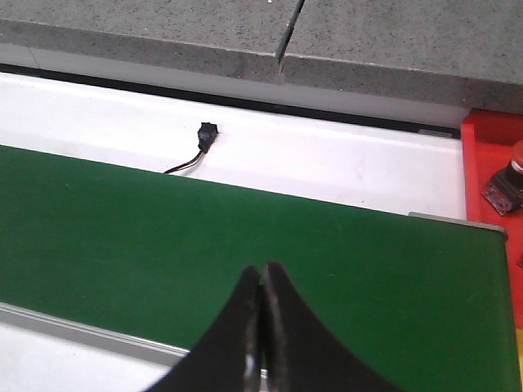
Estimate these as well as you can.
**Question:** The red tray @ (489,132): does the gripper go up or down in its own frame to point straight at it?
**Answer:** down

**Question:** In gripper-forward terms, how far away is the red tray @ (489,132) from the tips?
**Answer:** 0.355 m

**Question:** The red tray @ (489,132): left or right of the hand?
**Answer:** right

